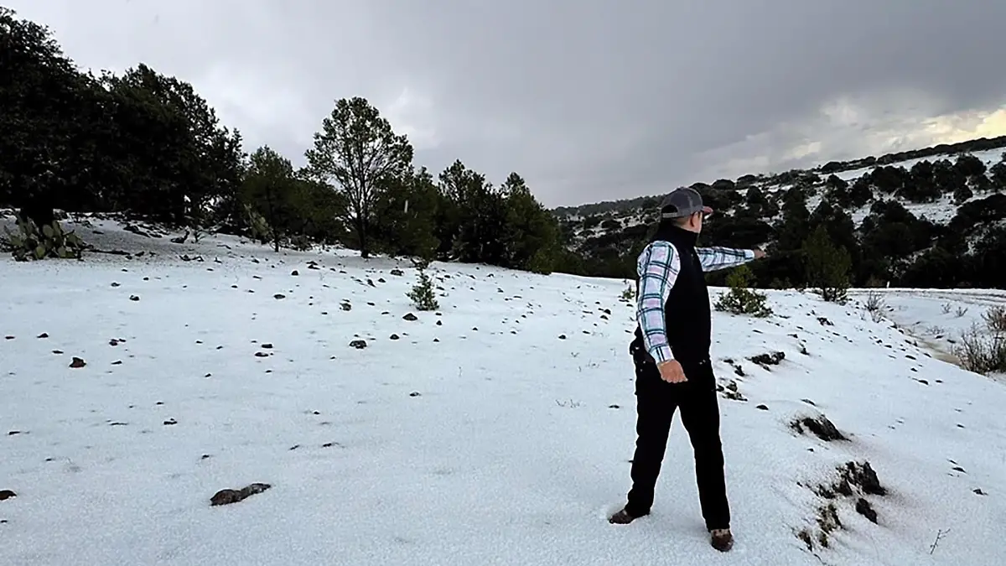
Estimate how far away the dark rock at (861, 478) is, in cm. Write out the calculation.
Edge pixels: (836, 467), (886, 494)
True size ~ 36.1 cm
Size in pixels = sqrt((886 - 836)**2 + (494 - 467)**2) = 57 px
Focal length ~ 530 px
Depth = focal length * true size / size in pixels = 530 * 36.1 / 57 = 335.7 cm
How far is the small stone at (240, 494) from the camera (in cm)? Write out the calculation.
Edge pixels: (209, 499), (271, 487)
True size ~ 32.1 cm
Size in pixels = sqrt((271 - 209)**2 + (499 - 487)**2) = 63 px
Depth = focal length * true size / size in pixels = 530 * 32.1 / 63 = 270.0 cm
